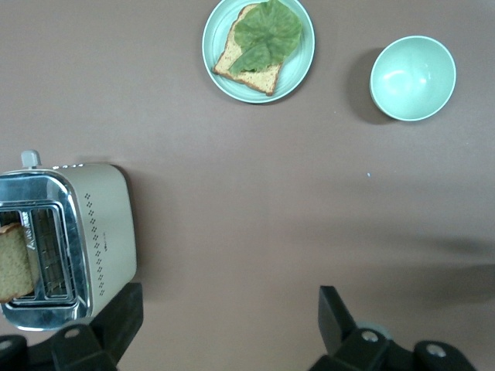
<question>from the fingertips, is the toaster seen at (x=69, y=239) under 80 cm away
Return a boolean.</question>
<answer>true</answer>
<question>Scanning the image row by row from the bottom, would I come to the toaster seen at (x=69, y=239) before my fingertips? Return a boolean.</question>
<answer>false</answer>
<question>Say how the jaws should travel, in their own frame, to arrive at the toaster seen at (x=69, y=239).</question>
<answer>left: 25.6 cm, then down: 3.7 cm, then forward: 27.2 cm</answer>
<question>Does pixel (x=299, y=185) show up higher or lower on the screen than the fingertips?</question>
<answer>higher</answer>
